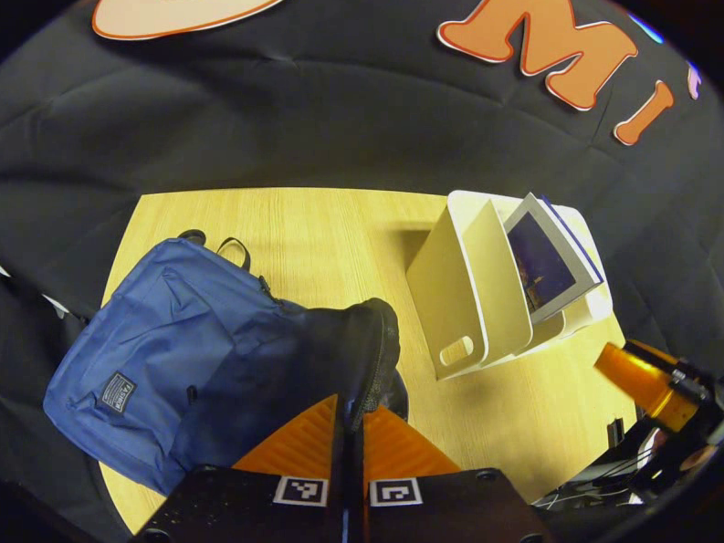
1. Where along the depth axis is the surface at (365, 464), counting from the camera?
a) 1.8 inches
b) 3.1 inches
b
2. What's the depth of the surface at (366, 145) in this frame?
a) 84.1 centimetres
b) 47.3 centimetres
b
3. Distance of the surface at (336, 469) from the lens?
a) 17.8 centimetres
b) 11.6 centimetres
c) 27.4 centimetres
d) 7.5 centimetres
d
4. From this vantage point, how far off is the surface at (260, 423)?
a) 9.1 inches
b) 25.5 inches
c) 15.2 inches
a
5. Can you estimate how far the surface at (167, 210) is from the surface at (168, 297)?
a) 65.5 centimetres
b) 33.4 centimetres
b
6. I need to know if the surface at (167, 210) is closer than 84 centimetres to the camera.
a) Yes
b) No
a
